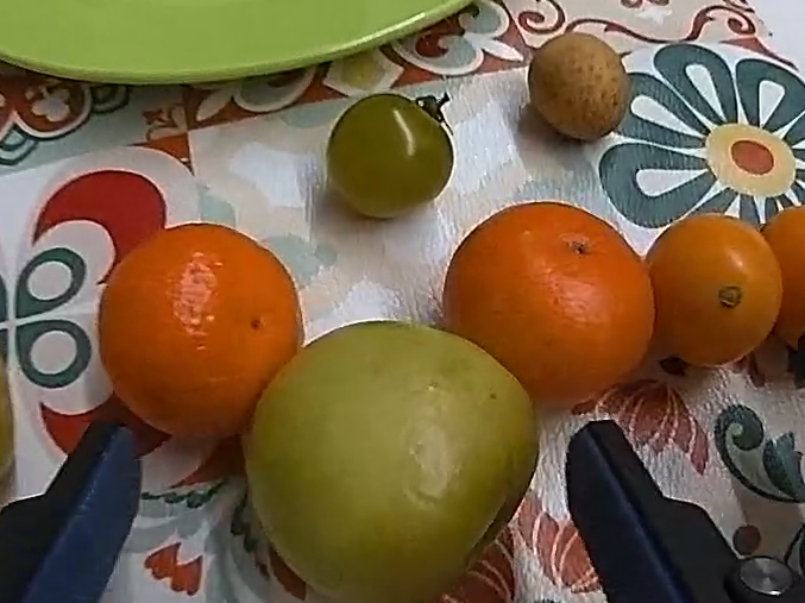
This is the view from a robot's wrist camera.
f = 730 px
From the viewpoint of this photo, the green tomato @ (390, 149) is 15.7 centimeters away.
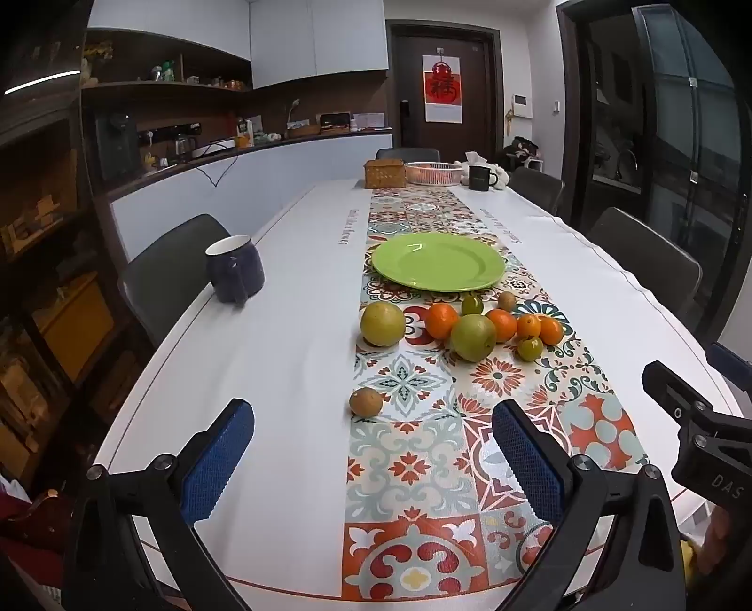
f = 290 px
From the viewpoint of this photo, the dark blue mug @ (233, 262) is 37.7 centimeters away.
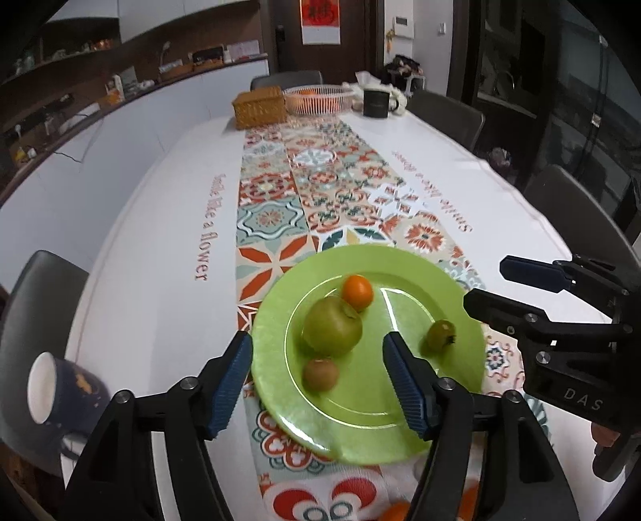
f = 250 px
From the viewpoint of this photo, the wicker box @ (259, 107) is 59.7 centimeters away.
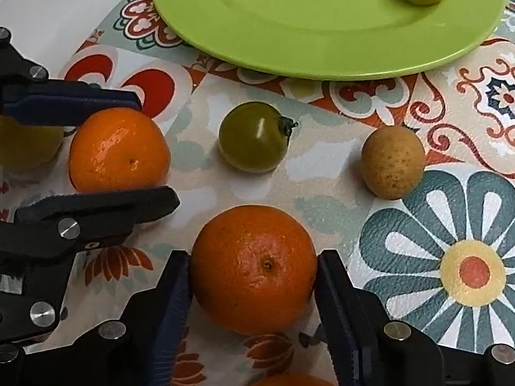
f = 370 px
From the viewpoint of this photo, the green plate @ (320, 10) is 18.9 centimeters away.
